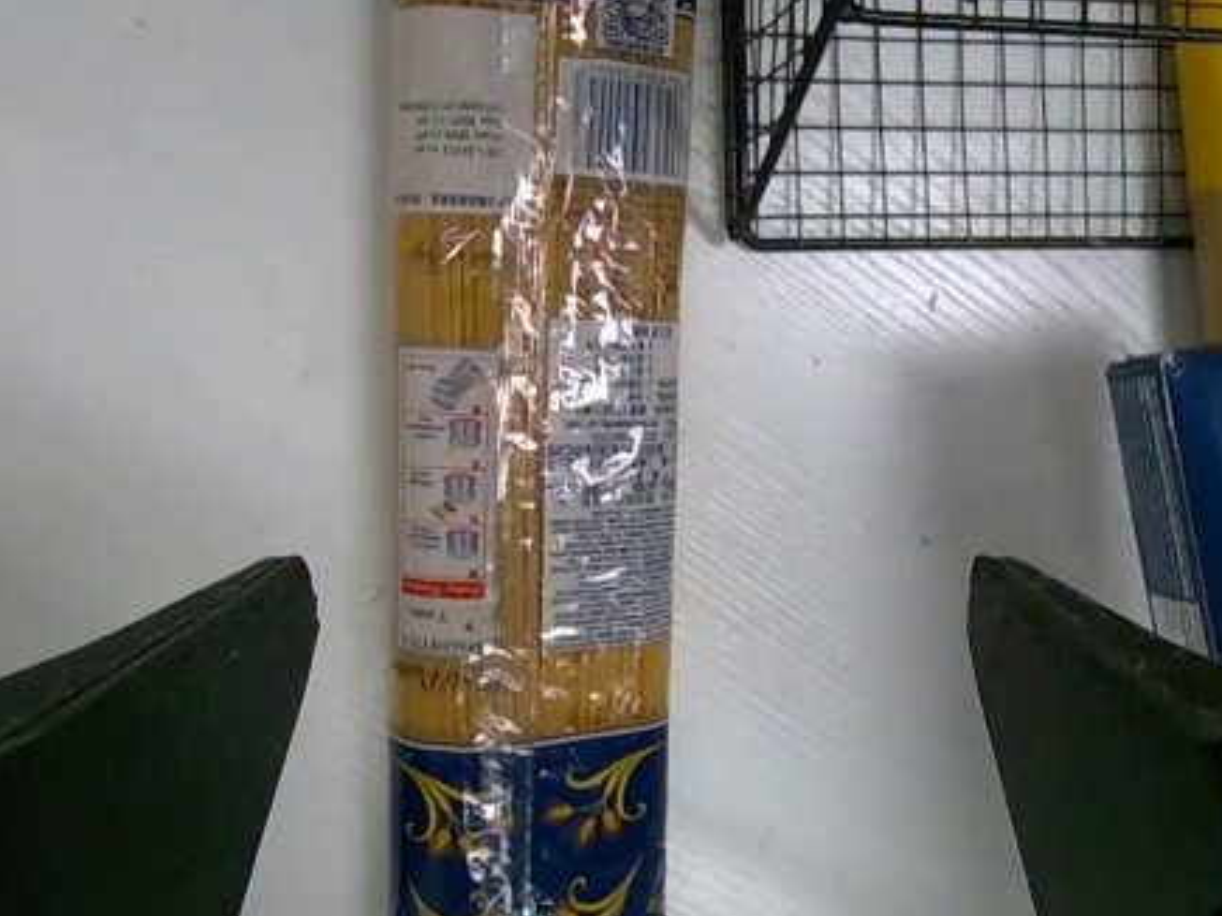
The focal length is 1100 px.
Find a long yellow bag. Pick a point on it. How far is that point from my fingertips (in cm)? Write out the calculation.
Where the fingertips would meet: pixel (633, 579), depth ≈ 14.9 cm
Long yellow bag: pixel (540, 23), depth ≈ 26.8 cm
Ahead = object depth − fingertip depth = 26.8 − 14.9 = 11.9 cm
Right of the fingertips ≈ -2.7 cm
Down from the fingertips ≈ -12.3 cm
Straight-line distance = √(ahead² + right² + down²) = √(11.9² + (-2.7)² + (-12.3)²) = 17.3 cm
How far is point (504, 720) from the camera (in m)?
0.29
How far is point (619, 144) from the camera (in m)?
0.28
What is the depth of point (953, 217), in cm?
32.5
